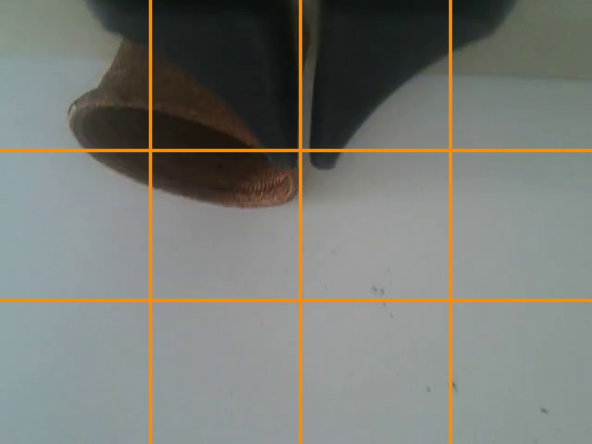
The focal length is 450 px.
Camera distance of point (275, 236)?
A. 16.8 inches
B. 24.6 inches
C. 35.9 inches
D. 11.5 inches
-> B. 24.6 inches
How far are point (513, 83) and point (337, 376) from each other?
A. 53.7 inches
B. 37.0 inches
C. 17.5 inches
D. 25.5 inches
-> C. 17.5 inches
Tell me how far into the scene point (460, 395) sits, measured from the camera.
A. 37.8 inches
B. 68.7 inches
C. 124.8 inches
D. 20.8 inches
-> D. 20.8 inches
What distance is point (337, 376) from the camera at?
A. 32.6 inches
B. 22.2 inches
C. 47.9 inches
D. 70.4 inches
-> B. 22.2 inches
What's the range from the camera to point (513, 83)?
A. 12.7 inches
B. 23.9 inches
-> B. 23.9 inches
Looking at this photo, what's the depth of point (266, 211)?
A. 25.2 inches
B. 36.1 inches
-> A. 25.2 inches
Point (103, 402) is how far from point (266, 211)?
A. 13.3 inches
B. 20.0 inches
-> A. 13.3 inches
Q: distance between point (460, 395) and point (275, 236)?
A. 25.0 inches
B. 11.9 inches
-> B. 11.9 inches
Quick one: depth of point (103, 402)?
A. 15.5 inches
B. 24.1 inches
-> B. 24.1 inches
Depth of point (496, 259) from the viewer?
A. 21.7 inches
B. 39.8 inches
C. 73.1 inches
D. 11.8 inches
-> A. 21.7 inches
